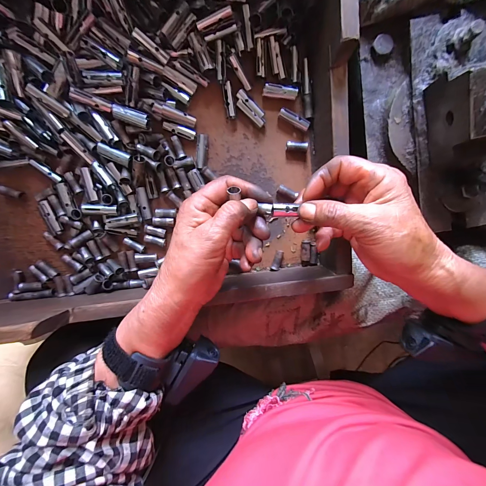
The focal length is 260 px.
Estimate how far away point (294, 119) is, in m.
0.30
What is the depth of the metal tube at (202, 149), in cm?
30.4
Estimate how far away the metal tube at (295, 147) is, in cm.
30.4
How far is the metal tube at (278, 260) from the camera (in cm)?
32.9
